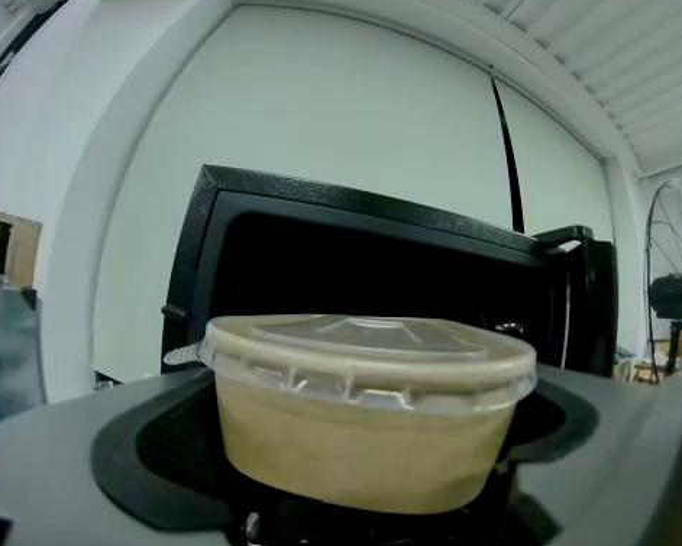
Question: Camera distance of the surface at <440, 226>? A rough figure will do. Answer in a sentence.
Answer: It's about 17 centimetres away.

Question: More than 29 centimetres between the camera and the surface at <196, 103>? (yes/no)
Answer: Yes

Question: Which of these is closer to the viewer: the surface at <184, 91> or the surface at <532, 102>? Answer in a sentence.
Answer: The surface at <184, 91> sits closer.

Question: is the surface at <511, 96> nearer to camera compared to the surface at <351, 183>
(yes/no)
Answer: No

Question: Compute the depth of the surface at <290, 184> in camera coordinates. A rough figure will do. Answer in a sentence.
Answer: The depth is 15 centimetres.

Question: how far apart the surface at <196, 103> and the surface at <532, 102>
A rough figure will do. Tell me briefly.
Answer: Approximately 224 centimetres.

